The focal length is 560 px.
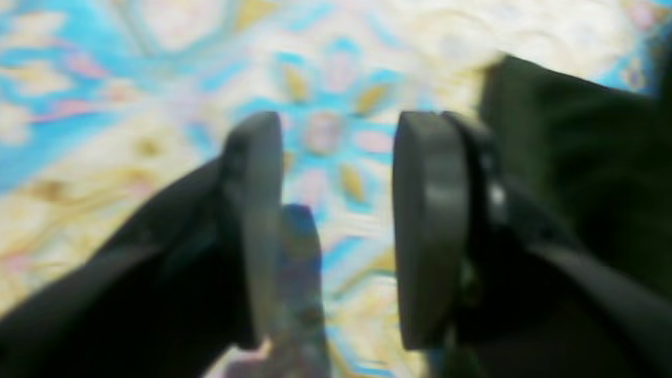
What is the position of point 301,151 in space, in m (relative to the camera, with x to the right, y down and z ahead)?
(-0.012, -0.014, 0.207)

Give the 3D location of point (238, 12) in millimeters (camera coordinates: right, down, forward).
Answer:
(-36, -66, 208)

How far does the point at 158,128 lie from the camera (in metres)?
0.201

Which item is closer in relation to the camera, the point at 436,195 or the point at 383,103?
the point at 436,195

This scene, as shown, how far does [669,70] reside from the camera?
23.5 cm

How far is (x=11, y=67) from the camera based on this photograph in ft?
0.639

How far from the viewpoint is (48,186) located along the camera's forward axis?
7.63 inches

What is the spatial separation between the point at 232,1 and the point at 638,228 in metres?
0.176

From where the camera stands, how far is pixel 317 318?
20.4 cm

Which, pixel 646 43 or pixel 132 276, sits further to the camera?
pixel 646 43

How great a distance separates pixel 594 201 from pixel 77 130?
7.45 inches

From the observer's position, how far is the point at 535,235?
3.34 inches

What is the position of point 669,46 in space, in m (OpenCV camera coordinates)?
(0.146, -0.063, 0.237)

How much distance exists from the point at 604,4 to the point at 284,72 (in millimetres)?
142

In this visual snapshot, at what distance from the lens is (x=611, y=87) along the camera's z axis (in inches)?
8.91

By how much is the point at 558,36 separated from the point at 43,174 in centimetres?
20.5

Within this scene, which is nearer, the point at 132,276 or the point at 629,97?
the point at 132,276

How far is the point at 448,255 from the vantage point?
0.091 meters

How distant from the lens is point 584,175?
206mm

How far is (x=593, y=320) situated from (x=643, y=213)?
0.541ft

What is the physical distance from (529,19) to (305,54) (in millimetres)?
95
